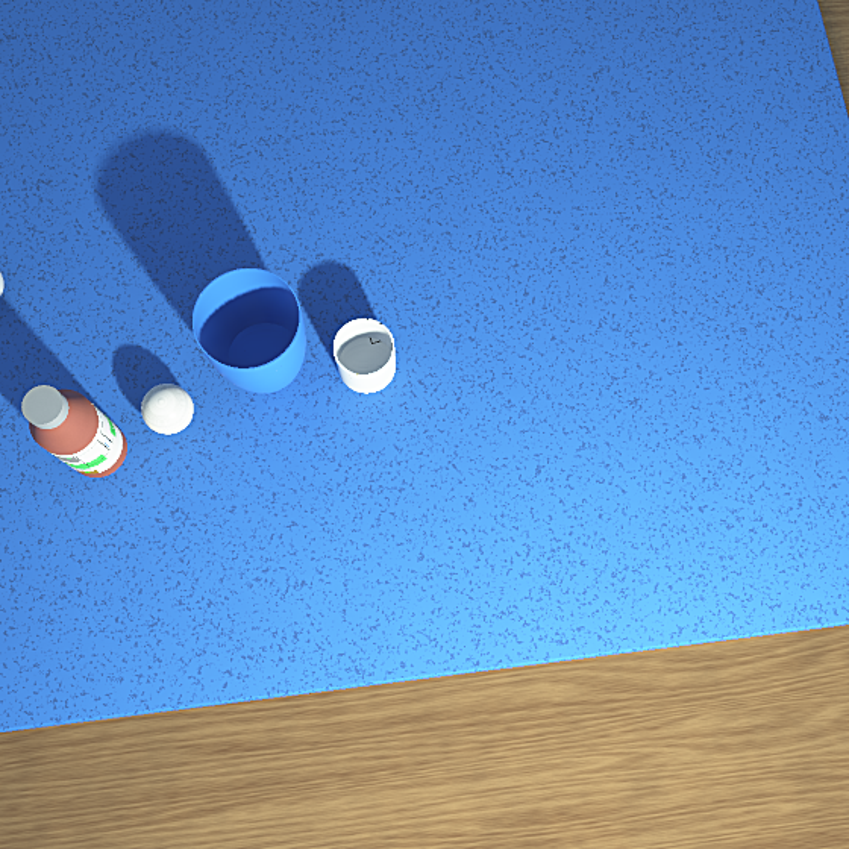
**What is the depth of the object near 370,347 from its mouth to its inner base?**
Roughly 4.0 cm.

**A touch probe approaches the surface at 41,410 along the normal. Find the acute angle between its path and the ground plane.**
Roughly 90 degrees.

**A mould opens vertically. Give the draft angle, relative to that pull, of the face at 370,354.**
Roughly 90 degrees.

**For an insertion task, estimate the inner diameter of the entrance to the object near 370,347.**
Roughly 4.8 cm.

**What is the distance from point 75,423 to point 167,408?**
Roughly 8.9 cm.

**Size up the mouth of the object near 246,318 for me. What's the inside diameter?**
Roughly 8.3 cm.

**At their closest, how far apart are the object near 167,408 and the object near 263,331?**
Roughly 3.4 cm.

